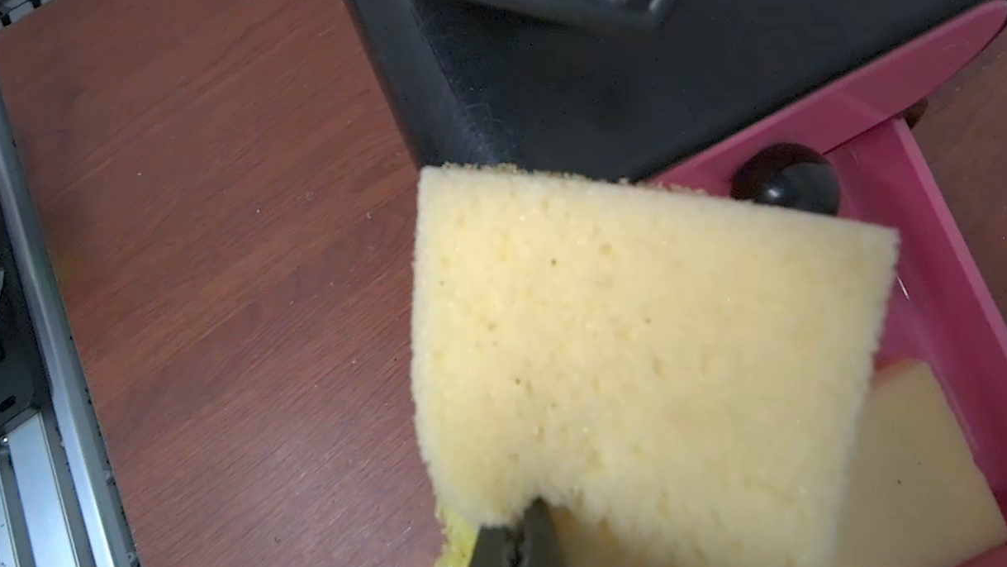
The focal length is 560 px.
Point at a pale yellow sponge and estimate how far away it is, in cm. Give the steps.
Position in the image: (648, 333)
Edges: (416, 426), (844, 482)
Size in pixels = sqrt((844 - 416)^2 + (482 - 426)^2) = 432 px
Real size: about 6.4 cm
Distance from the camera = focal length * real size / size in pixels = 560 * 6.4 / 432 = 8.3 cm
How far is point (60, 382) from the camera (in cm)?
33.3
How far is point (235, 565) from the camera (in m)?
0.29
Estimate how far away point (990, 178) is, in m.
0.32
